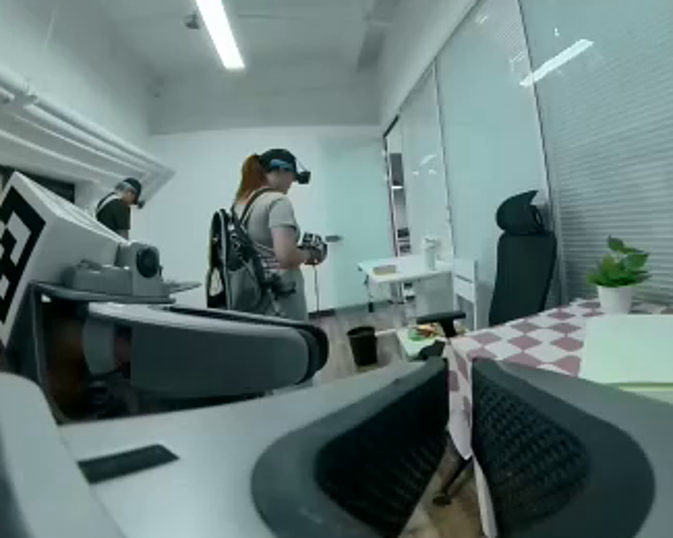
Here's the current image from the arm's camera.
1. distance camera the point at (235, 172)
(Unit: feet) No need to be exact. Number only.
13
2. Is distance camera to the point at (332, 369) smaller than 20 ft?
Yes.
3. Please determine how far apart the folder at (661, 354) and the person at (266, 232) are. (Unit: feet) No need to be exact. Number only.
4
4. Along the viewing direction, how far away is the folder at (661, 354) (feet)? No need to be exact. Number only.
1
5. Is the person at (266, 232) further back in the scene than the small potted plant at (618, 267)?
Yes.
